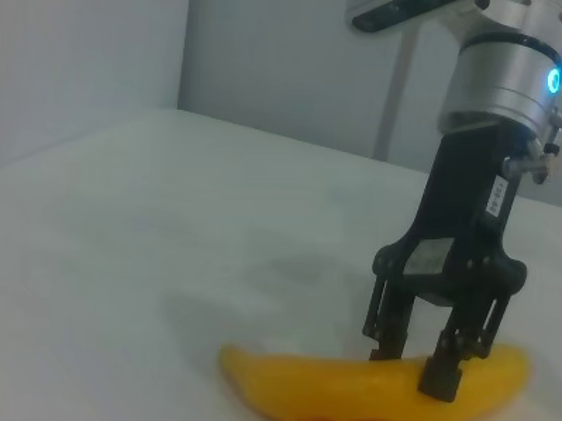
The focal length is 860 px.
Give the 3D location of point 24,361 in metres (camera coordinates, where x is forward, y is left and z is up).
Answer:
(0.454, 0.139, -0.082)

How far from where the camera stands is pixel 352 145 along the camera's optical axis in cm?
94.4

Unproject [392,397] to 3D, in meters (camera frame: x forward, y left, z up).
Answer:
(0.447, -0.057, -0.097)

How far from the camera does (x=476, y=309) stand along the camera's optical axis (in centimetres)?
44.2

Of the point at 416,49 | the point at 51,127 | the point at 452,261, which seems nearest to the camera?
the point at 452,261

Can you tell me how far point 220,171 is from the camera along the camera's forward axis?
808 mm

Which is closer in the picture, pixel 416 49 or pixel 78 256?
pixel 78 256

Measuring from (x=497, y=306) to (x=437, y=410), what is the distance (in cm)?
6.3

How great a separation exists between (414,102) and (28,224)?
0.451 meters

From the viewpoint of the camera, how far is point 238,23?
94.5 cm

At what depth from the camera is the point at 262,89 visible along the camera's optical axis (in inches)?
37.71

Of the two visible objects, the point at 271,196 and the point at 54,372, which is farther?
the point at 271,196

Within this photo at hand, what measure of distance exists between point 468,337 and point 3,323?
10.20 inches

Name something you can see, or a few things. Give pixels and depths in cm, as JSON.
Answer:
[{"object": "banana", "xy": [306, 386], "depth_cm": 44.6}]

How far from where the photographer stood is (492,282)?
17.23 inches

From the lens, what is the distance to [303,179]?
0.822m

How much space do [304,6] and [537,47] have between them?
476mm

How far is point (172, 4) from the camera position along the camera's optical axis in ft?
2.961
